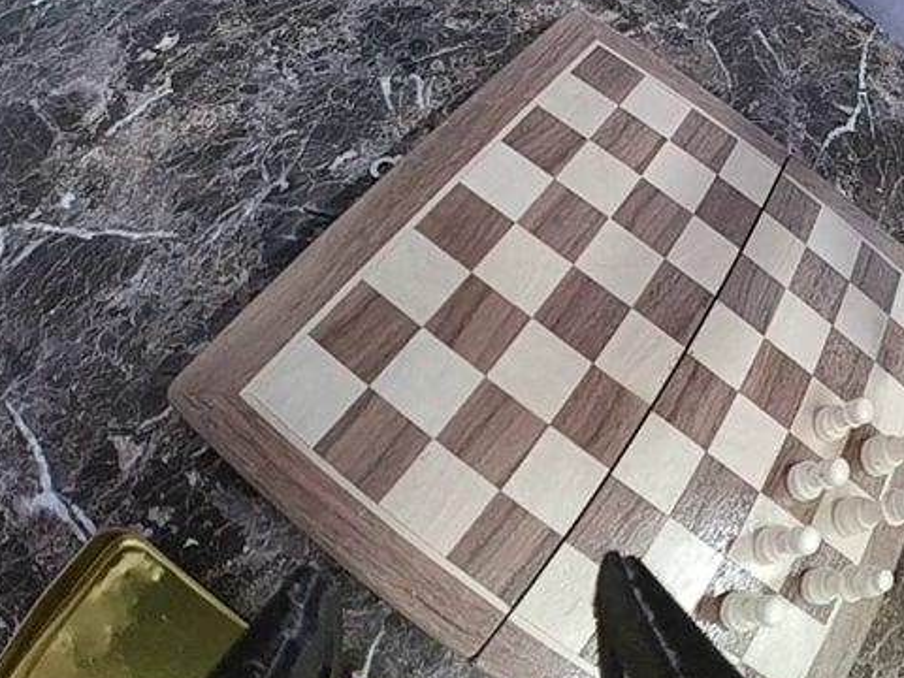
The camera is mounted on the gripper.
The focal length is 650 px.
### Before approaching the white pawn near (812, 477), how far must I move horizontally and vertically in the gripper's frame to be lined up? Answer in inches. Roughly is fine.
right: 5 / down: 3

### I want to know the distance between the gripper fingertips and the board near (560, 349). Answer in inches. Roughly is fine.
6

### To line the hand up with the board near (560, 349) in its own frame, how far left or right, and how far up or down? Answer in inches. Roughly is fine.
right: 1 / down: 2

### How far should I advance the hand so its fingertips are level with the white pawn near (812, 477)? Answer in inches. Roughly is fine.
4

